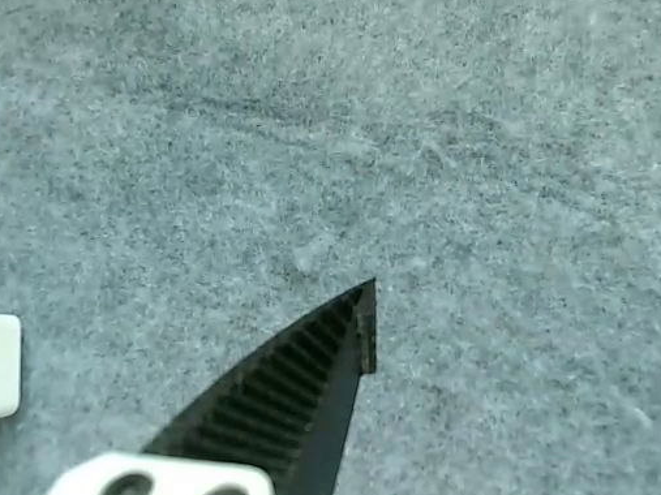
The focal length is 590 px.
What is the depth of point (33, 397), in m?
0.173
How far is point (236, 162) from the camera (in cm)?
17.6
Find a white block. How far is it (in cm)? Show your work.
Position in the image: (0, 361)
Edge pixels: (3, 314), (3, 417)
Apparent span = 417 − 314 = 103 px
Real span ≈ 2.9 cm
Distance from the camera = focal length × real span ÷ apparent span = 590 × 2.9 ÷ 103 = 16.6 cm
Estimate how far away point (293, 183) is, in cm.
17.4
